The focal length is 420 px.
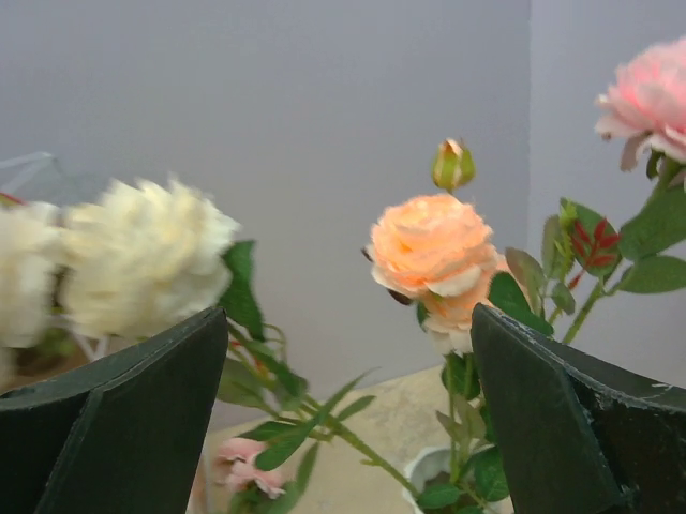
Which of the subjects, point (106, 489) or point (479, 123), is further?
point (479, 123)

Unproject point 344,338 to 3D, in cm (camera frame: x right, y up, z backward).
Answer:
(-1.1, -12.1, -68.0)

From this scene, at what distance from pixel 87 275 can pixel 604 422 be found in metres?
0.167

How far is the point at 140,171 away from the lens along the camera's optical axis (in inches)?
19.68

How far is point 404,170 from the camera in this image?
56.9 cm

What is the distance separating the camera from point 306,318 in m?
0.648

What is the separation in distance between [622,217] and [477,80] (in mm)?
241

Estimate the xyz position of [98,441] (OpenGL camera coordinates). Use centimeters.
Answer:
(-4.5, -3.1, -7.3)

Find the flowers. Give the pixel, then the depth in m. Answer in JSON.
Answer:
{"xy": [434, 252], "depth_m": 0.231}

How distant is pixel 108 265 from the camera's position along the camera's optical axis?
157mm

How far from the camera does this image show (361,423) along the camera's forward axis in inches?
26.10

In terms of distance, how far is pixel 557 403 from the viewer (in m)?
0.086

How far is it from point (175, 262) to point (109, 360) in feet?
0.248

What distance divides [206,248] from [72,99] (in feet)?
1.338

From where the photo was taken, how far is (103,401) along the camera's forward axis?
75 mm

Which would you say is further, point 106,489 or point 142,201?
point 142,201

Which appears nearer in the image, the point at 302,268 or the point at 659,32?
the point at 659,32

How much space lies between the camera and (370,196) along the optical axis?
1.890ft
